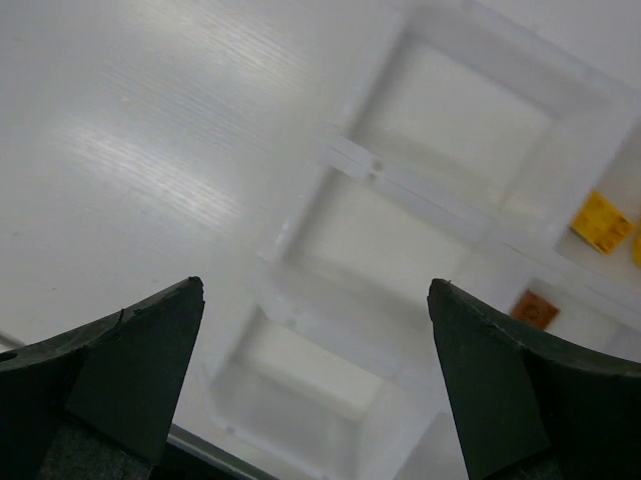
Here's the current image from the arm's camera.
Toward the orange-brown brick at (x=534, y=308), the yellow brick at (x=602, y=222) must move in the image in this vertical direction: down.
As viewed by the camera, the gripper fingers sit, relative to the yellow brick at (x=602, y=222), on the left.
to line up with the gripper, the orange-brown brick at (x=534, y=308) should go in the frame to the left.
